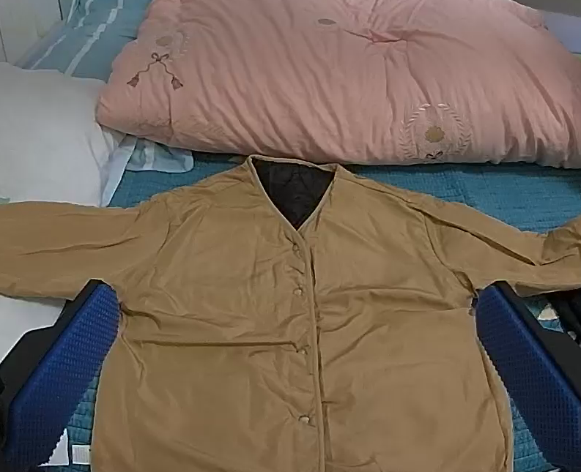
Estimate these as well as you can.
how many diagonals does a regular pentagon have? a regular pentagon has five diagonals.
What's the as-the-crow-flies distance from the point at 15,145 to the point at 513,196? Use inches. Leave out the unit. 34.1
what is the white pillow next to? the white pillow is next to the folded pink quilt.
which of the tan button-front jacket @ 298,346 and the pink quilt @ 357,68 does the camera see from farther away pink quilt
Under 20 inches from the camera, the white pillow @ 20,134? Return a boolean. false
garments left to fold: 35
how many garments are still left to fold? 35 garments
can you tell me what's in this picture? a tan jacket with a dark lining is laid out flat on a bed, with bedding behind it and two blue gripper fingers at the sides.
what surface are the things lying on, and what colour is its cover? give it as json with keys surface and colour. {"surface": "bed", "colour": "blue"}
